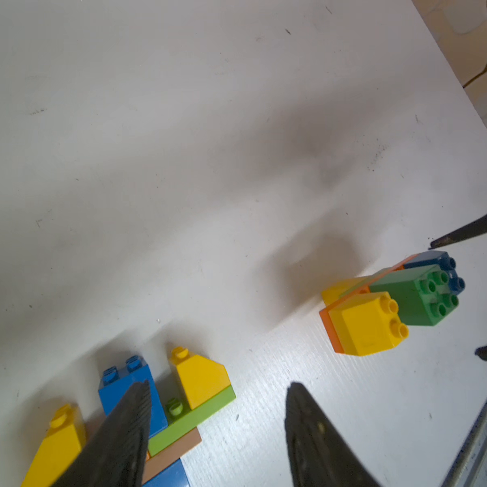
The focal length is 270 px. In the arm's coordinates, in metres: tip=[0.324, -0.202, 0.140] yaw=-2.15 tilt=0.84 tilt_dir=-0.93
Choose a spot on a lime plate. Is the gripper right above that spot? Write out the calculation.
Lime plate: at (197, 414)
Going straight down, the gripper lands at: (160, 363)
Offset right in the picture ≈ 0.020 m
Offset up in the picture ≈ -0.027 m
Picture right, in the arm's axes = (cos(yaw), sin(yaw)) = (cos(-2.15), sin(-2.15)) = (-0.547, -0.837)
Picture up, in the arm's axes = (-sin(yaw), cos(yaw)) = (0.837, -0.547)
Move = offset right · picture right + offset up · picture up = 0.020 · (-0.547, -0.837) + (-0.027) · (0.837, -0.547) = (-0.034, -0.002) m
New position = tip + move = (0.324, -0.202) + (-0.034, -0.002) = (0.290, -0.204) m
Distance to move = √((-0.034)² + (-0.002)²) = 0.034 m
Lined up (within 0.02 m)? 0.034 ≥ 0.02, so no
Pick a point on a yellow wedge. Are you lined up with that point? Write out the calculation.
Yellow wedge: at (199, 379)
Going straight down, the gripper lands at: (160, 363)
Offset right in the picture ≈ 0.022 m
Offset up in the picture ≈ -0.007 m
Picture right, in the arm's axes = (cos(yaw), sin(yaw)) = (cos(-2.15), sin(-2.15)) = (-0.547, -0.837)
Picture up, in the arm's axes = (-sin(yaw), cos(yaw)) = (0.837, -0.547)
Move = offset right · picture right + offset up · picture up = 0.022 · (-0.547, -0.837) + (-0.007) · (0.837, -0.547) = (-0.018, -0.015) m
New position = tip + move = (0.324, -0.202) + (-0.018, -0.015) = (0.306, -0.217) m
Distance to move = √((-0.018)² + (-0.015)²) = 0.023 m
Lined up (within 0.02 m)? 0.023 ≥ 0.02, so no
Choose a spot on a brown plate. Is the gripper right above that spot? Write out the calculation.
Brown plate: at (176, 448)
Going straight down, the gripper lands at: (160, 363)
Offset right in the picture ≈ 0.007 m
Offset up in the picture ≈ -0.044 m
Picture right, in the arm's axes = (cos(yaw), sin(yaw)) = (cos(-2.15), sin(-2.15)) = (-0.547, -0.837)
Picture up, in the arm's axes = (-sin(yaw), cos(yaw)) = (0.837, -0.547)
Move = offset right · picture right + offset up · picture up = 0.007 · (-0.547, -0.837) + (-0.044) · (0.837, -0.547) = (-0.041, 0.018) m
New position = tip + move = (0.324, -0.202) + (-0.041, 0.018) = (0.283, -0.184) m
Distance to move = √((-0.041)² + 0.018²) = 0.045 m
Lined up (within 0.02 m)? 0.045 ≥ 0.02, so no
